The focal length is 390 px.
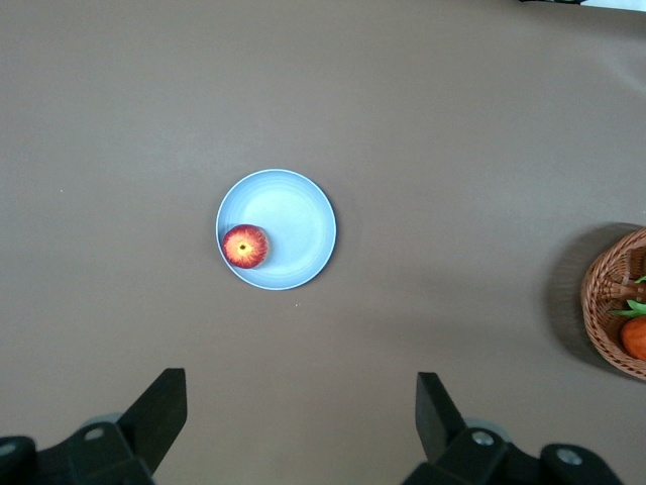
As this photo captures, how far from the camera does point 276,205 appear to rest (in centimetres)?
65.7

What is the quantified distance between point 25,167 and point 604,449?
1.118 meters

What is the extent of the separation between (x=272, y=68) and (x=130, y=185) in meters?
0.311

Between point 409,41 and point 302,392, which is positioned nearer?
point 409,41

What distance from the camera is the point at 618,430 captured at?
0.675 m

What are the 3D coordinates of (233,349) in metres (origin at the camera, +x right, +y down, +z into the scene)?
(-0.162, 0.179, 0.685)

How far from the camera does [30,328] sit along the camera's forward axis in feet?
2.273

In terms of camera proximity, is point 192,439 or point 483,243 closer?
point 483,243

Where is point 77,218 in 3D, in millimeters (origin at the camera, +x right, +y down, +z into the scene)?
(-432, -49, 674)

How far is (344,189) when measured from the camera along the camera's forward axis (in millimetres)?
657

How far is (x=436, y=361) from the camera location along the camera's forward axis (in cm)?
67.6

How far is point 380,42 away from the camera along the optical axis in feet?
2.087

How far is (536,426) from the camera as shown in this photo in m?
0.680

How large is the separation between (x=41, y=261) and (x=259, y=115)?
46.1 cm

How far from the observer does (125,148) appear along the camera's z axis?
66.2cm

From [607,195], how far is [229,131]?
2.097 feet

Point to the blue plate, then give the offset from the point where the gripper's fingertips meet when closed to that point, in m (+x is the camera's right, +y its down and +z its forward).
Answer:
(299, 217), offset (-0.035, -0.111, 0.492)
